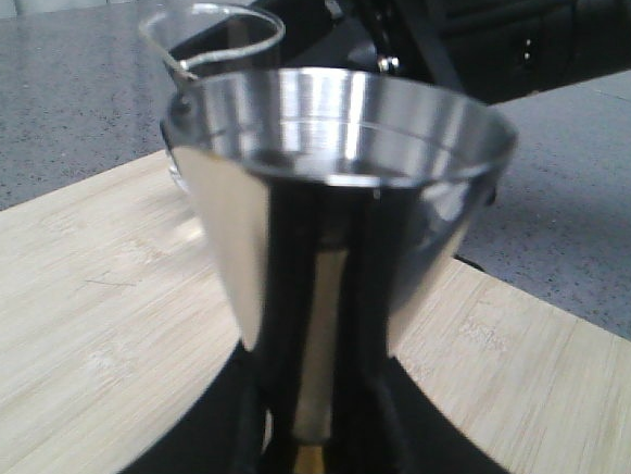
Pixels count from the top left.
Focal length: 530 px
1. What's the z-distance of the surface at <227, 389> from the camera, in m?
0.082
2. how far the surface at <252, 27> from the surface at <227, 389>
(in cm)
15.6
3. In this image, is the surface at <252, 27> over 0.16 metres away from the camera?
yes
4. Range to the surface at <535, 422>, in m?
0.203
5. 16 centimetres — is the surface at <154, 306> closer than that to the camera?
no
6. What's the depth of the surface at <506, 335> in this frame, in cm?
23.9
